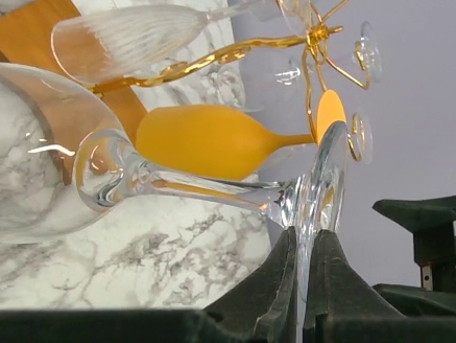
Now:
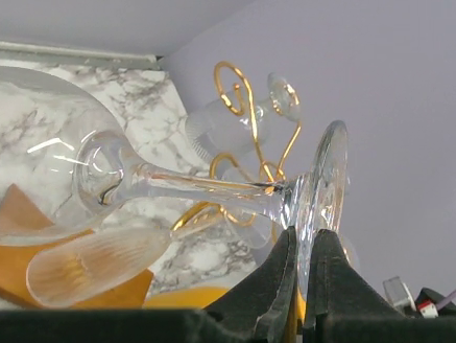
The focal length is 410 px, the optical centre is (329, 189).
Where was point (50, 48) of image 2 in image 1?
out of view
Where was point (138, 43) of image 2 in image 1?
out of view
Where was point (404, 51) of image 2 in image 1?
out of view
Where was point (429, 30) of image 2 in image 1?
out of view
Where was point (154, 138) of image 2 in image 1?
hidden
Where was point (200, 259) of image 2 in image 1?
hidden
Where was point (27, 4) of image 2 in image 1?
out of view
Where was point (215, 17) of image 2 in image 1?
out of view
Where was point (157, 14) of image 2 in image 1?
out of view
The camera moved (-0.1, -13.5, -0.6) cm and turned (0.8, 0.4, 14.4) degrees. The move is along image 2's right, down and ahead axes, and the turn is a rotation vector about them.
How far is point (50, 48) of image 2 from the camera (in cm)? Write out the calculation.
In image 1: out of view, so can't triangulate
Depth by eye ≈ 60.6 cm
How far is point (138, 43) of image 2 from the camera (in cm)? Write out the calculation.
In image 1: out of view, so can't triangulate
Depth by eye ≈ 75.5 cm
